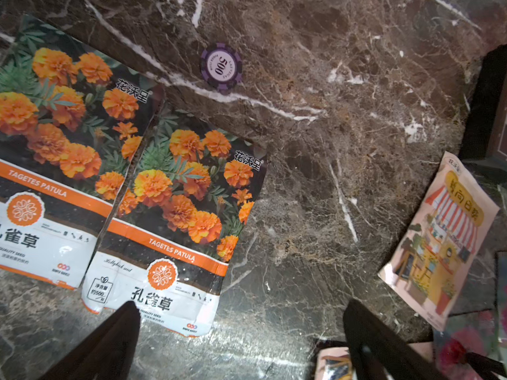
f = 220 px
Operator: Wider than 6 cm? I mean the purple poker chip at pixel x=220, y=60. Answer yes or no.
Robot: No
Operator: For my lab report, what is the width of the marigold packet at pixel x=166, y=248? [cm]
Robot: My estimate is 10.3 cm.
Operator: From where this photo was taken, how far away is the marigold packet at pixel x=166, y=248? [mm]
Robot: Around 186 mm.
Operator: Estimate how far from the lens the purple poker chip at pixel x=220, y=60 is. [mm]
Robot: The depth is 205 mm.
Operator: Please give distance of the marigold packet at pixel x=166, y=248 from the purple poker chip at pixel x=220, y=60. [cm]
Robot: They're about 16.8 cm apart.
